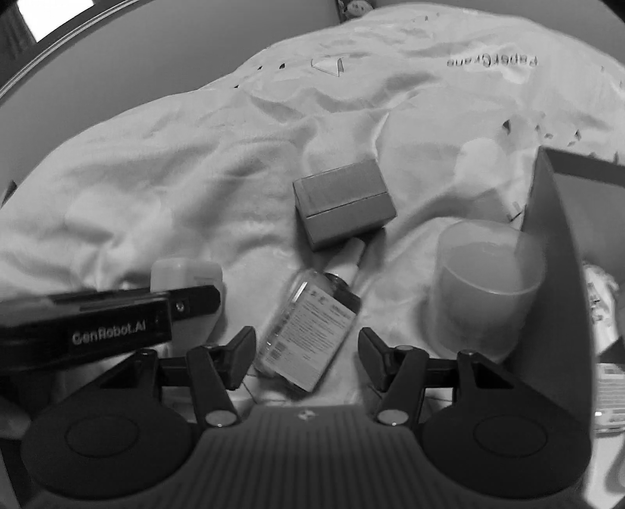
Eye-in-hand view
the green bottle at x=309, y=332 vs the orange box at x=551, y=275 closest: The orange box.
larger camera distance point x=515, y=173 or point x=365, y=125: Point x=365, y=125.
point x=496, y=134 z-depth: 8 inches.
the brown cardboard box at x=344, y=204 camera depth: 7 inches.
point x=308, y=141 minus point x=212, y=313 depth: 3 inches.
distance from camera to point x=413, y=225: 8 inches.
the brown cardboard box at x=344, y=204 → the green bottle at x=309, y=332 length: 3 inches.
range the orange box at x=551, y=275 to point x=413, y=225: 5 inches.
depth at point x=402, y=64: 12 inches.
